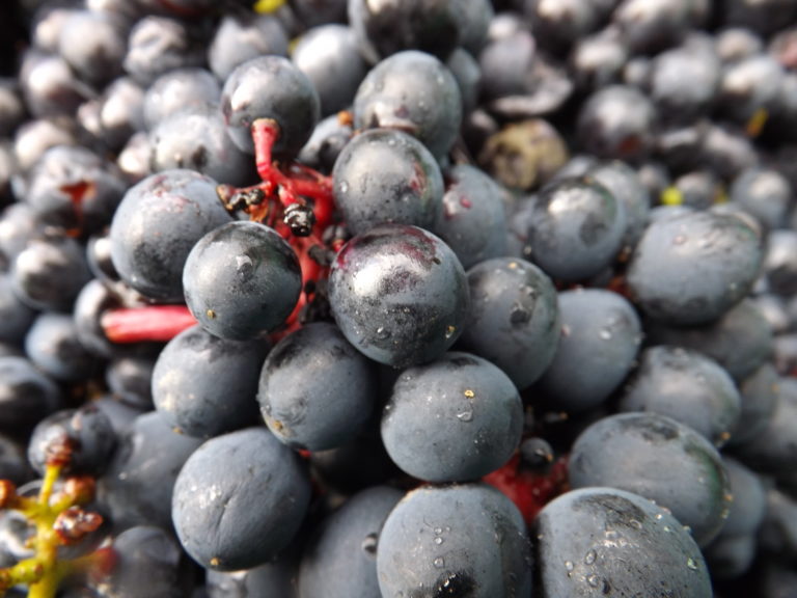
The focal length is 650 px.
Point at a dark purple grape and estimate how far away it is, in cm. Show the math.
Position in the image: (614, 549)
Opposite edges: (531, 533), (708, 570)
Apparent size = sqrt((708 - 531)^2 + (570 - 533)^2) = 181 px
Real size: about 1.5 cm
Depth = focal length * real size / apparent size = 650 * 1.5 / 181 = 5.4 cm
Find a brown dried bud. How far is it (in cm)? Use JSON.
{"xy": [76, 524], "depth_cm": 6.0}
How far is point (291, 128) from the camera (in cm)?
6.1
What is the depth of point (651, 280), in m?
0.073
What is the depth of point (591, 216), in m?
0.071
